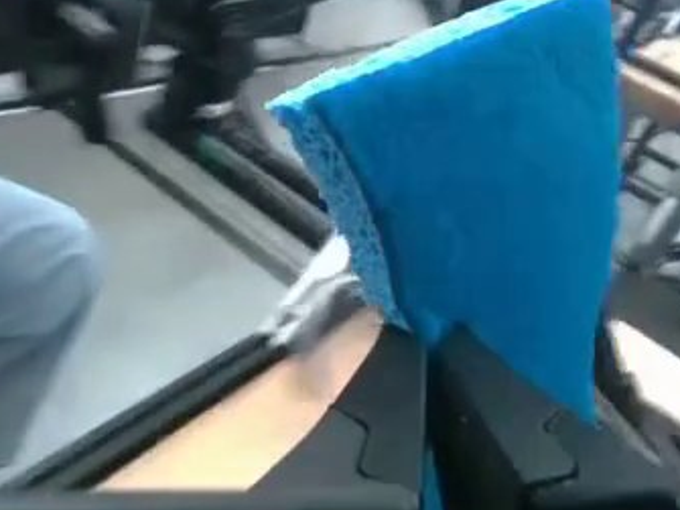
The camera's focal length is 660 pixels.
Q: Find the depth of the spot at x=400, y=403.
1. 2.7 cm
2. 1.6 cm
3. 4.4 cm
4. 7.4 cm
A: 4
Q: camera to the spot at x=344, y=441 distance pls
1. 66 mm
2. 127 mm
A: 1
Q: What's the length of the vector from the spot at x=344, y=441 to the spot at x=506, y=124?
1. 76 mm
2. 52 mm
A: 2
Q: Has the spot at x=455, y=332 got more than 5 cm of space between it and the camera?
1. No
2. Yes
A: 2
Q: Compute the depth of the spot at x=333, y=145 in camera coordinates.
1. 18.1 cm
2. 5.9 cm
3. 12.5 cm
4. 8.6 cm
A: 4
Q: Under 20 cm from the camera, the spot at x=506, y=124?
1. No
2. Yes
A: 2
